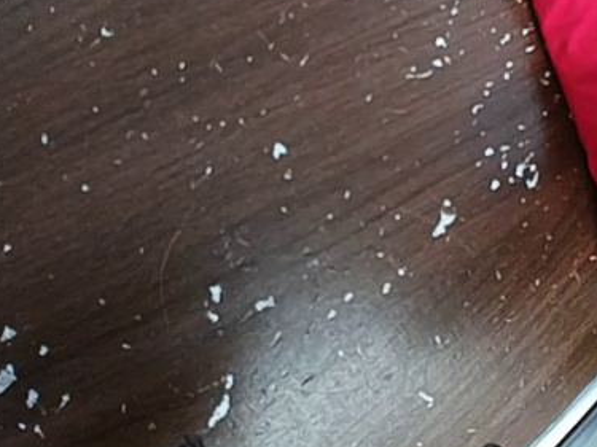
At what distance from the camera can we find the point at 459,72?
20.1cm

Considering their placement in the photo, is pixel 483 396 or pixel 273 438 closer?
pixel 273 438

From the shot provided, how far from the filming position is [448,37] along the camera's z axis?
7.94 inches

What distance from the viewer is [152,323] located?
0.157m

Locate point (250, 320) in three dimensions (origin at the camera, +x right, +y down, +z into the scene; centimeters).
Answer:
(-1.5, 3.0, 16.6)

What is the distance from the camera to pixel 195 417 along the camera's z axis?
0.158m

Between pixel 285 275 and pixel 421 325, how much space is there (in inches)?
2.10

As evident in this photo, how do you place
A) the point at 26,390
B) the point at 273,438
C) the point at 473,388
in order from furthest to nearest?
the point at 473,388
the point at 273,438
the point at 26,390

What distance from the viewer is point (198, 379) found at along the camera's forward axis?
0.159 meters

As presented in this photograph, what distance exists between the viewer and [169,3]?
16.7 cm

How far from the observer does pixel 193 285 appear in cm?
16.2

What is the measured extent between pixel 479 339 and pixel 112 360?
0.131 metres

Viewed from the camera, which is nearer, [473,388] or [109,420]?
[109,420]

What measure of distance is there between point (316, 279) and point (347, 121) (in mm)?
56

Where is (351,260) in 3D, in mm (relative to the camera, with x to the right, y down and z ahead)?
(18, 12, 179)

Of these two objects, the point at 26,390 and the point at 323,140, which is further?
the point at 323,140

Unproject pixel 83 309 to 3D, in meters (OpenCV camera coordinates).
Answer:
(-0.064, 0.026, 0.150)

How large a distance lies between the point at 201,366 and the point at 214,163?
6.4 centimetres

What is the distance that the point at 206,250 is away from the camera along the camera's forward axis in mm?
164

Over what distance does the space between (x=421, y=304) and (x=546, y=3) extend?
148 millimetres

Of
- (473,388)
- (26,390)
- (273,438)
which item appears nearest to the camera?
(26,390)

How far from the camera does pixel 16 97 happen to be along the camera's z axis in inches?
5.86
